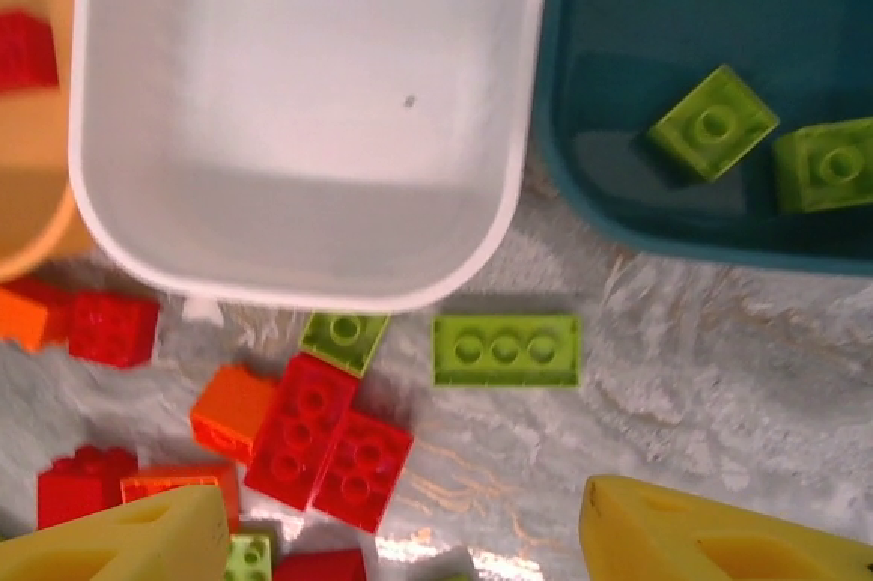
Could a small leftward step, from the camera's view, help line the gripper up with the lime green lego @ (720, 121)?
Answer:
no
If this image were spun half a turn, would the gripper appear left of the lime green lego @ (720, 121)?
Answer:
no
